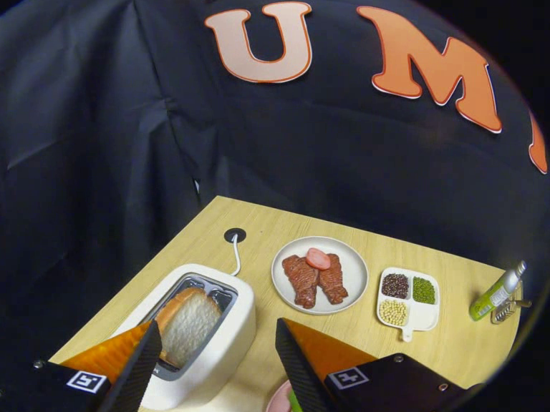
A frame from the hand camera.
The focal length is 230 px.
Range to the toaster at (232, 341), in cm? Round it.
20cm.
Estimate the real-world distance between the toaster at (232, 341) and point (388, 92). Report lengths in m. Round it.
0.63m.
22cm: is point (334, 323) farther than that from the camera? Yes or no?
Yes.
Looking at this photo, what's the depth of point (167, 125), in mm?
779mm.
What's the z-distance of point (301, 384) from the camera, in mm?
78mm.
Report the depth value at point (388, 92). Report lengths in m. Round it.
0.45m.
